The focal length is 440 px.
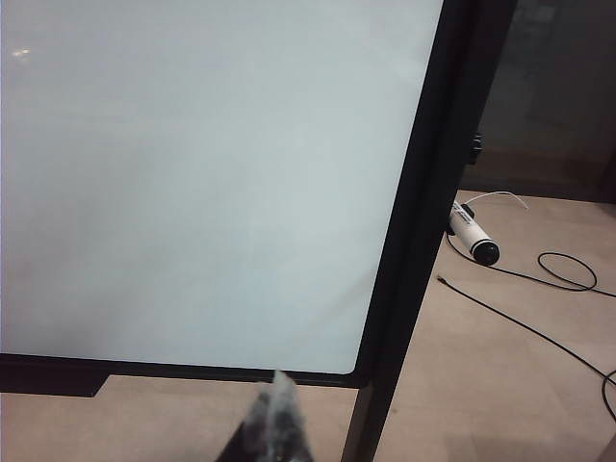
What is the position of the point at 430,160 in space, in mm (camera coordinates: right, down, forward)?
(76, -45, 285)

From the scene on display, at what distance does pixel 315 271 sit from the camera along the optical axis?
335mm

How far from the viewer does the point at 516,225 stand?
2299 millimetres

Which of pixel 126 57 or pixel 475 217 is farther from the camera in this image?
pixel 475 217

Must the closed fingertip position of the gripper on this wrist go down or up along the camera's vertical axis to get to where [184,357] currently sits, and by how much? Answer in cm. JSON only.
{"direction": "down", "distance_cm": 7.2}

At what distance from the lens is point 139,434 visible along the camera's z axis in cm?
101.7

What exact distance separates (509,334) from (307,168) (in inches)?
58.89

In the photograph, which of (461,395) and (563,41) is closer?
(461,395)

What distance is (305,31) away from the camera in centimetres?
25.0

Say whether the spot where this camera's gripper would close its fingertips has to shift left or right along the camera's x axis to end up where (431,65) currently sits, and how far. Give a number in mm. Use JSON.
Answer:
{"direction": "right", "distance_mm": 79}

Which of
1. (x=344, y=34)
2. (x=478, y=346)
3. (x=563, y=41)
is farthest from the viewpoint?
(x=563, y=41)

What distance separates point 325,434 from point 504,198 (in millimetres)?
1947

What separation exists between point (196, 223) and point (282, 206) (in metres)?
0.062

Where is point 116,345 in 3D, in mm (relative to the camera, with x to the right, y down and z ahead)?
(-162, 95, 363)

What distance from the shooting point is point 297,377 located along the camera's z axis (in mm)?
388

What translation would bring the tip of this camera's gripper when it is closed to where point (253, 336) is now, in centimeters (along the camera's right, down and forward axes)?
(-4.1, 5.2, 26.9)

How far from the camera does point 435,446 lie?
112.1 cm

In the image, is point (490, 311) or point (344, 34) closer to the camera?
point (344, 34)

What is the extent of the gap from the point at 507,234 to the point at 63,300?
2.205 meters

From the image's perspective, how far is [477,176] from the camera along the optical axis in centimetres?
251.7

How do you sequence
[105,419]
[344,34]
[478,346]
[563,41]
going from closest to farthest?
[344,34], [105,419], [478,346], [563,41]

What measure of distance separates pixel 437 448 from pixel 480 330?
1.789ft

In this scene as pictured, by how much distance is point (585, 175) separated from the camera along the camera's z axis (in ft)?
8.187

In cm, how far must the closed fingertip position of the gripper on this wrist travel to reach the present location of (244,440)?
1.6

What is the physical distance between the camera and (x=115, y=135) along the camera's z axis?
0.902ft

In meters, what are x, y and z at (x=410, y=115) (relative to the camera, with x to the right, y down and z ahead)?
(0.061, -0.073, 0.278)

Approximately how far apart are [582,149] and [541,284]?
1.012m
